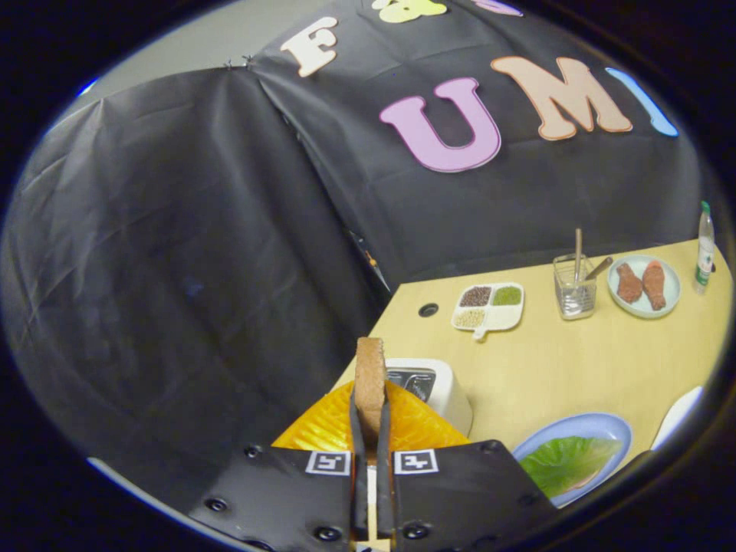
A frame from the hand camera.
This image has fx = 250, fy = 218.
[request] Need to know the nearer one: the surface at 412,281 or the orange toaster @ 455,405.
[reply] Looks like the orange toaster @ 455,405.
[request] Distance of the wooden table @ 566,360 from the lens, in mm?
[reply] Roughly 327 millimetres from the viewpoint.
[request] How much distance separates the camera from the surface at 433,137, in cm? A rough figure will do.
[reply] That's 65 centimetres.
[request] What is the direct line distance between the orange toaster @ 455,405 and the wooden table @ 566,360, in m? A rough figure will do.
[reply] My estimate is 0.27 metres.
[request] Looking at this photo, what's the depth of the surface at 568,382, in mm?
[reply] The camera is 285 millimetres from the surface at 568,382.
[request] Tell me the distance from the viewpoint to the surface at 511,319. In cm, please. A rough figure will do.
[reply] The depth is 48 centimetres.
